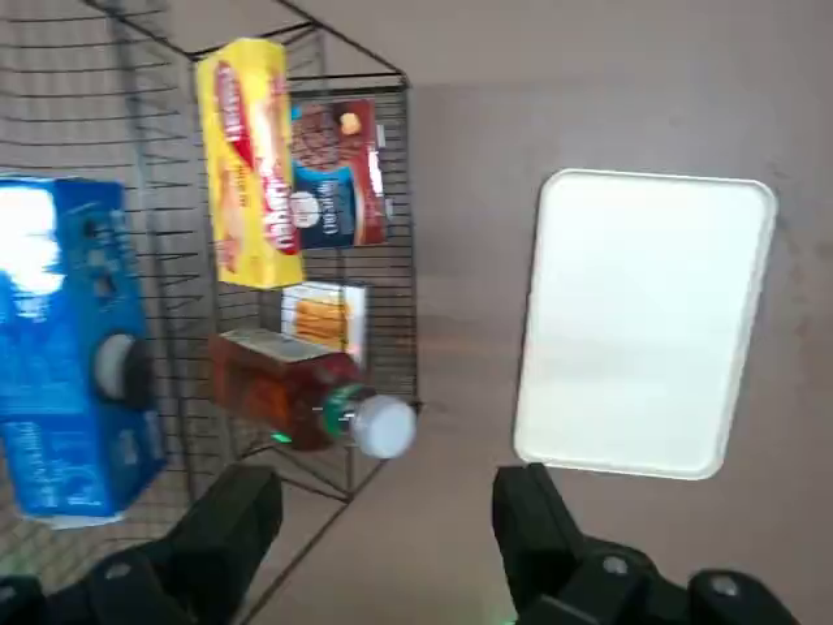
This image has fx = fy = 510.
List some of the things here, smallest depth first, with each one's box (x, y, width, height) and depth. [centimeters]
brown bottle: [210, 328, 205, 130]; 36.2 cm
yellow box: [197, 39, 106, 250]; 40.0 cm
white plastic tray: [514, 171, 263, 308]; 61.2 cm
black wire basket: [0, 0, 419, 620]; 62.0 cm

